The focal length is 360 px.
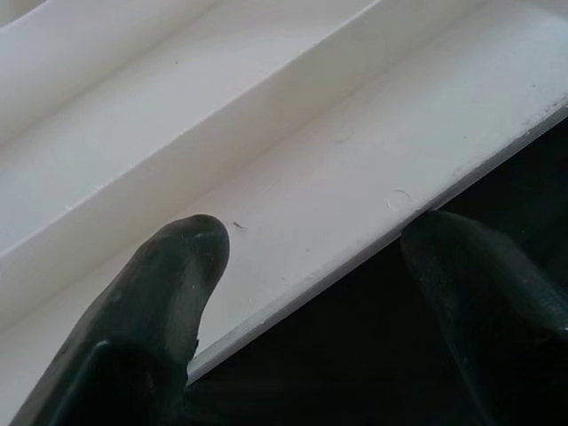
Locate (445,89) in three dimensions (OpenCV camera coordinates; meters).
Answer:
(0.058, -0.045, 0.131)

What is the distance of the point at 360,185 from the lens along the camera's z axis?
0.407 ft

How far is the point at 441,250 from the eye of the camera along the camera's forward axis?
0.081 m

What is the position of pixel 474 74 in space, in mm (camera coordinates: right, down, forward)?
(67, -50, 128)

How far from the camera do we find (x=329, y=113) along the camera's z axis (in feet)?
0.460

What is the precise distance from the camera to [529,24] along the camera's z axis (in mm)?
124

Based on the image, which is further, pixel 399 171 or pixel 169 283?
pixel 399 171

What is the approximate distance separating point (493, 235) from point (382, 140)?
0.212 feet

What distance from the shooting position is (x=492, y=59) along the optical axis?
5.03 inches

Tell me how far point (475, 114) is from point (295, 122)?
0.204 feet

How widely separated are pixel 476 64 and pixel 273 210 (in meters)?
0.091

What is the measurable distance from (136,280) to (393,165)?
0.298ft

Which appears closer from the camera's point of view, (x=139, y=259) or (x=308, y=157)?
(x=139, y=259)

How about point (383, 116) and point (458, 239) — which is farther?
point (383, 116)

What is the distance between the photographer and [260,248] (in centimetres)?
11.9

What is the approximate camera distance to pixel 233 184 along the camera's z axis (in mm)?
137

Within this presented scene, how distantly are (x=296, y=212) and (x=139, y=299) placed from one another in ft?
0.238

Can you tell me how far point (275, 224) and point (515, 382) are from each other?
8.0cm

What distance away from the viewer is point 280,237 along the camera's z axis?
0.395 ft

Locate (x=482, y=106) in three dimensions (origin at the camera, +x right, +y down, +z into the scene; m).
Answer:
(0.065, -0.035, 0.119)

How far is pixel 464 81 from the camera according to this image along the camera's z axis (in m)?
0.129
